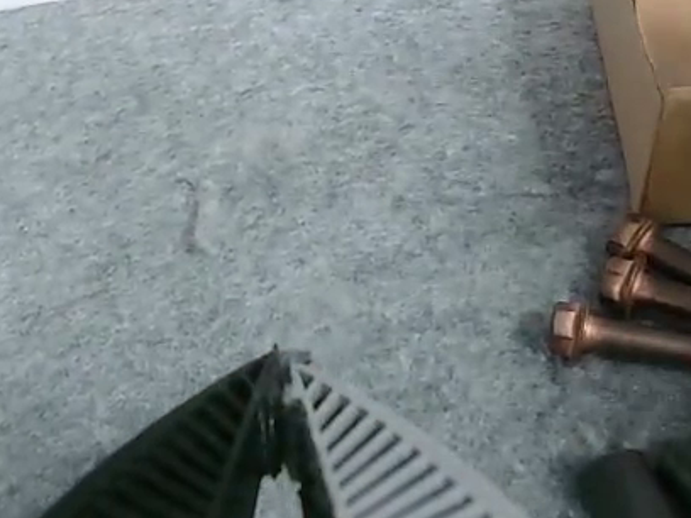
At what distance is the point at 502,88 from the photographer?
1.047 ft

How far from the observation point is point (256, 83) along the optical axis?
0.35m

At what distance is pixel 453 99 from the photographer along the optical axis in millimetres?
320

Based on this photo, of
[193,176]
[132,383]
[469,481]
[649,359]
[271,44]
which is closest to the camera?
[469,481]

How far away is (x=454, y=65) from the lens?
1.103 feet

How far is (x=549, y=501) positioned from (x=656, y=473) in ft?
0.09

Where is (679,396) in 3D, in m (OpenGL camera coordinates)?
(0.091, -0.038, -0.211)

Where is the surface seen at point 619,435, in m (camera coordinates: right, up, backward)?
(0.073, -0.047, -0.206)

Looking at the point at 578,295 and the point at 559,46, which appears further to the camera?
the point at 559,46

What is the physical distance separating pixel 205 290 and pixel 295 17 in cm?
18.1

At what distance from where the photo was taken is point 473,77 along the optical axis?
328 millimetres

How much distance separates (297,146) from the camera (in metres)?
0.31

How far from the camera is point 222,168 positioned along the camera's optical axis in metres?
0.31

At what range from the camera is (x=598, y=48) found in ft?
1.07

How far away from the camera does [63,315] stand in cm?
26.9

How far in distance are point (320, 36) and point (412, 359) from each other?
0.20 metres

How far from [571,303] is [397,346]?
53 mm

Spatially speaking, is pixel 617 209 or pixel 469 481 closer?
pixel 469 481

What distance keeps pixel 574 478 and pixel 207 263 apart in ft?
0.47

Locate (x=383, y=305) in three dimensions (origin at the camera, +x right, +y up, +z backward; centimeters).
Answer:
(1.2, -1.5, -24.9)

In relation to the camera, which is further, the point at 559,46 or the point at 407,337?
the point at 559,46

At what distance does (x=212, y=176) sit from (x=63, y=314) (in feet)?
0.27

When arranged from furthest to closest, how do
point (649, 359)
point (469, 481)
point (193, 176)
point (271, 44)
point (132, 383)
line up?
point (271, 44) > point (193, 176) > point (132, 383) > point (649, 359) > point (469, 481)
